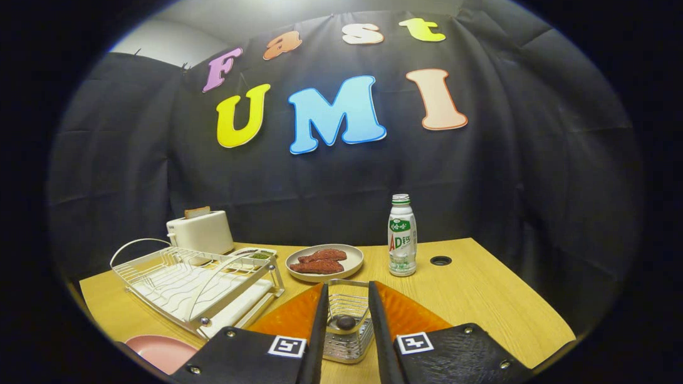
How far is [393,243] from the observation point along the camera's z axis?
39.2 centimetres

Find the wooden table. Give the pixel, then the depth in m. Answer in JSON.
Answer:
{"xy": [492, 297], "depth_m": 0.225}

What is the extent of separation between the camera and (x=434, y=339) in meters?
0.054

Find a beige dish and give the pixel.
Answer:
(354,263)

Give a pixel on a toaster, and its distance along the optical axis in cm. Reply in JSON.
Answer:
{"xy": [201, 232], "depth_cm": 51.8}

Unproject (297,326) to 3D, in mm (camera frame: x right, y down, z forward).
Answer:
(-23, 75, 79)

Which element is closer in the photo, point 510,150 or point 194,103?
point 510,150

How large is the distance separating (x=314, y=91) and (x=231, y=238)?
0.693 meters

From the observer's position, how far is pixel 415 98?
1.990ft

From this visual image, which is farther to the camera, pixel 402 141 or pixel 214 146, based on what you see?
pixel 214 146

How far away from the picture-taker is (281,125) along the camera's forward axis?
72.4cm

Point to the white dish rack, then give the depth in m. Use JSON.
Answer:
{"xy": [195, 283], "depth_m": 0.342}

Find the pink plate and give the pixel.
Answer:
[161, 352]

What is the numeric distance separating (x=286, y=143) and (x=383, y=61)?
528 mm

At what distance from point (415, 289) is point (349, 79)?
77.5cm

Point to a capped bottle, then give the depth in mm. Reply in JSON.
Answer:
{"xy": [401, 235], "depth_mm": 383}

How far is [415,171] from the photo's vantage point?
2.013 feet

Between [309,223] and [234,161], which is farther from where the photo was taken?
[234,161]

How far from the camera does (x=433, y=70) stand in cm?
58.5

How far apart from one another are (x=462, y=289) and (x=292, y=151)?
2.253 feet

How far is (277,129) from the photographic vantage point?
72.8 centimetres

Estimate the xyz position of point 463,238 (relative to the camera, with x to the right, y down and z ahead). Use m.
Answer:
(0.407, 0.172, 0.584)

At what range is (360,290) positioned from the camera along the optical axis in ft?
1.136
